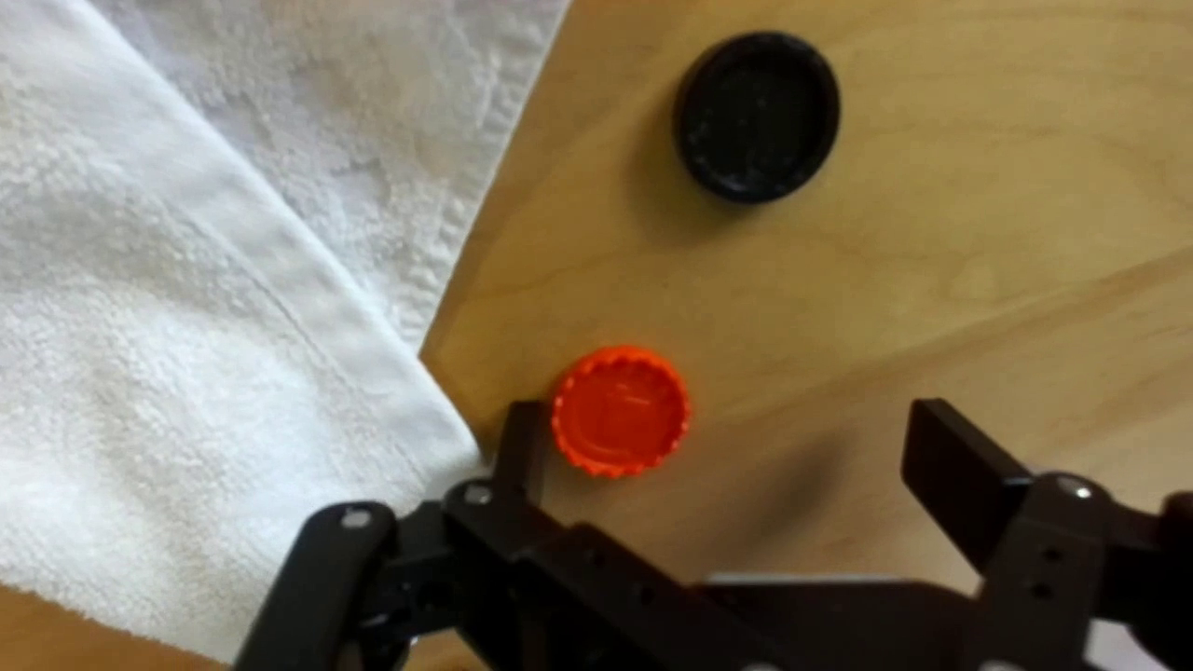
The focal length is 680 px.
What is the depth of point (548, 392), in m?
0.15
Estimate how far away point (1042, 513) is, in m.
0.11
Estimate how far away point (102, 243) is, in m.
0.12
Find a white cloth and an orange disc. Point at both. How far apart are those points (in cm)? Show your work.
White cloth: pixel (233, 326), depth: about 12.7 cm
Orange disc: pixel (621, 411), depth: about 15.3 cm
Gap in the image plane: about 7.5 cm
Depth gap = 15.3 - 12.7 = 2.6 cm
Straight-line distance = sqrt(gap in the image plane^2 + depth gap^2) = sqrt(7.5^2 + 2.6^2) = 7.9 cm
